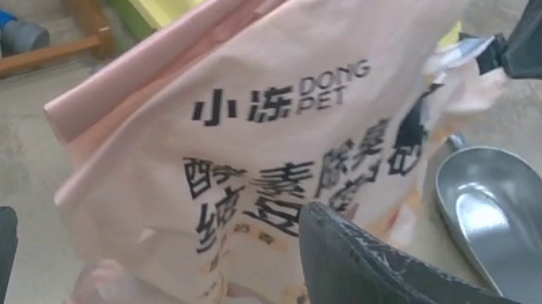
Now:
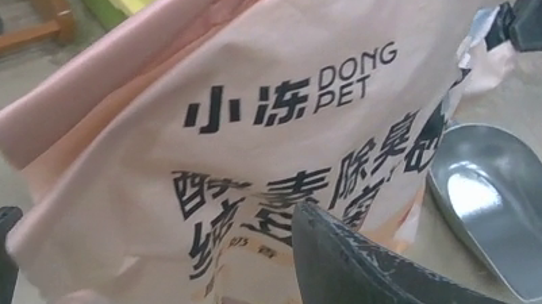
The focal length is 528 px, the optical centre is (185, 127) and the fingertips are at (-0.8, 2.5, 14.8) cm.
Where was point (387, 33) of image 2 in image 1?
[359, 52]
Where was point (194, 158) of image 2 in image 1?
[200, 146]
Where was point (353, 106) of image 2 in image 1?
[331, 110]
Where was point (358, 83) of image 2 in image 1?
[335, 91]
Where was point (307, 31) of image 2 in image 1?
[289, 49]
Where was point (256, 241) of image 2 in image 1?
[256, 228]
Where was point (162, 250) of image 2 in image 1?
[174, 225]
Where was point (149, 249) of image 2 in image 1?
[163, 223]
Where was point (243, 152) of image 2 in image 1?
[240, 143]
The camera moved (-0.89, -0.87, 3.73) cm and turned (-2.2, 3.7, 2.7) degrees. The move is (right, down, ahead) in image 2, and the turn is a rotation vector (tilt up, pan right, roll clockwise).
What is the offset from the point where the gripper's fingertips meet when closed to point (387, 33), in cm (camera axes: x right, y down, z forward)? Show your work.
In image 1: (359, 52)
Lens distortion: small
Corrected for the turn = (359, 52) rotated by (2.2, -3.7, -2.7) degrees = (319, 26)
Disparity in x = 319 - 387 = -68 px
Pixels from centre = 319 - 185 = 134 px
Depth = (focal length * move right - pixels from centre * move ahead) / disparity = (528 * (-0.89) - 134 * 3.73) / (-68) = (-469.92 - 499.82) / (-68) = -969.74 / (-68) = 14.3 cm
Right of the camera = (x - centre x) * depth / focal length = (387 - 185) * 14.3 / 528 = 5.5 cm
Down from the camera = (y - centre y) * depth / focal length = (33 - 127) * 14.3 / 528 = -2.5 cm
From the fingertips = (right, down, depth) - fingertips = (5.5, -2.5, 14.3) - (-0.8, 2.5, 14.8) = (6.3, -5.0, -0.5) cm
Between the fingers? no
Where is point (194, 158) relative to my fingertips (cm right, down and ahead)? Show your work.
In image 1: (200, 146)
Lens distortion: small
Corrected for the turn = (200, 146) rotated by (2.2, -3.7, -2.7) degrees = (166, 126)
Disparity in y = 126 - 158 = -32 px
Pixels from centre = 126 - 127 = -1 px
Depth = (focal length * move down - pixels from centre * move ahead) / disparity = (528 * (-0.87) - (-1) * 3.73) / (-32) = (-459.36 - (-3.73)) / (-32) = -455.63 / (-32) = 14.2 cm
Right of the camera = (x - centre x) * depth / focal length = (194 - 185) * 14.2 / 528 = 0.2 cm
Down from the camera = (y - centre y) * depth / focal length = (158 - 127) * 14.2 / 528 = 0.8 cm
From the fingertips = (right, down, depth) - fingertips = (0.2, 0.8, 14.2) - (-0.8, 2.5, 14.8) = (1.0, -1.7, -0.6) cm
Between the fingers? maybe
